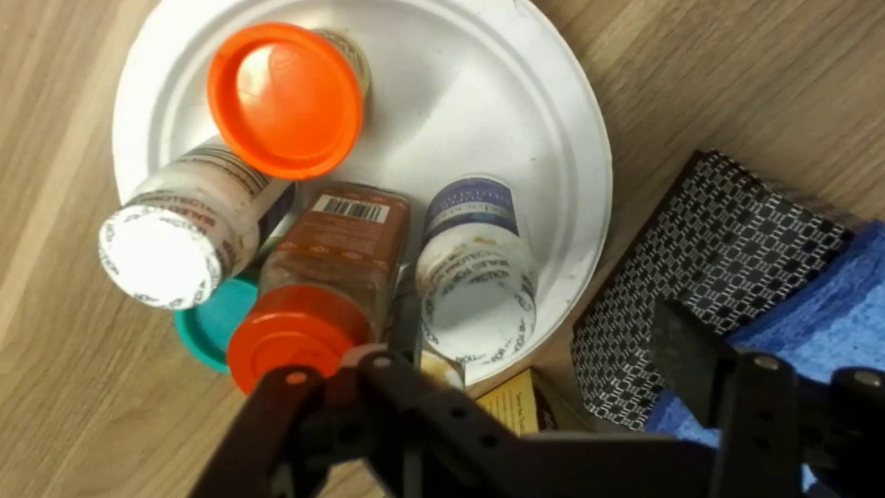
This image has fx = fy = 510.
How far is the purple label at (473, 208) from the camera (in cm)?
21.3
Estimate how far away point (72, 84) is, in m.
0.227
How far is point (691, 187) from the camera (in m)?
0.209
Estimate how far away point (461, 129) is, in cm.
22.4
